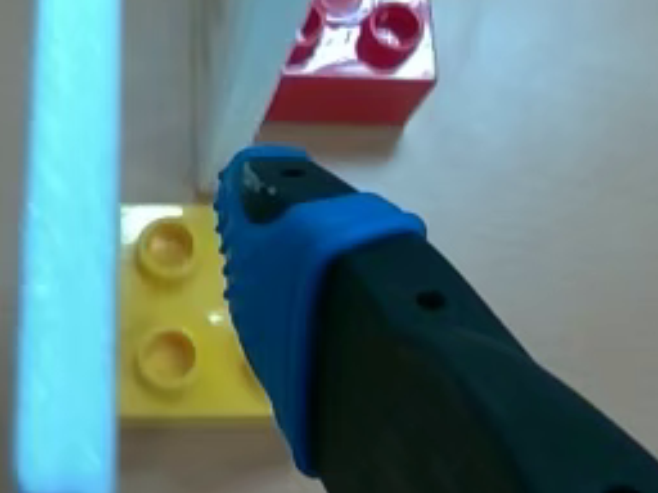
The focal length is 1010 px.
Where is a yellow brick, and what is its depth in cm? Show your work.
Position in the image: (178, 329)
Endpoints: (194, 204), (194, 419)
Apparent span = 419 − 204 = 215 px
Physical span ≈ 3.4 cm
Depth = focal length × physical span ÷ apparent span = 1010 × 3.4 ÷ 215 = 16.0 cm
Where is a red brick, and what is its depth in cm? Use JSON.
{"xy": [363, 19], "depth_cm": 17.1}
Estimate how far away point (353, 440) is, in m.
0.093
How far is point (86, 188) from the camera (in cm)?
9.1
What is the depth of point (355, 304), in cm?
8.9
